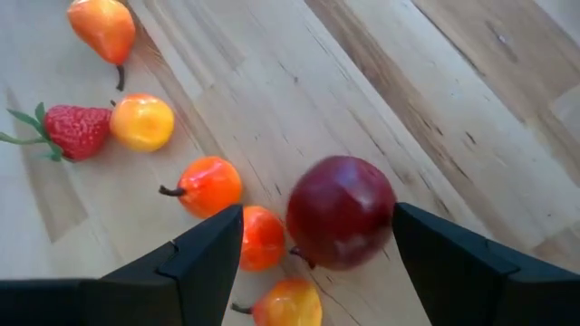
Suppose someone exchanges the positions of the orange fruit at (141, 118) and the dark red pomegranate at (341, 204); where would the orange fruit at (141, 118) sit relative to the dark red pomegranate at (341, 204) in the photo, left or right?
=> right
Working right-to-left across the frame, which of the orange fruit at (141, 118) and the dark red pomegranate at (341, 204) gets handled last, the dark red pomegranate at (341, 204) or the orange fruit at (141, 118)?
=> the orange fruit
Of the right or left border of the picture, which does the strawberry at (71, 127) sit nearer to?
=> left
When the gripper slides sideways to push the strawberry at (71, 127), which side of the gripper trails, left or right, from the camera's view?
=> right
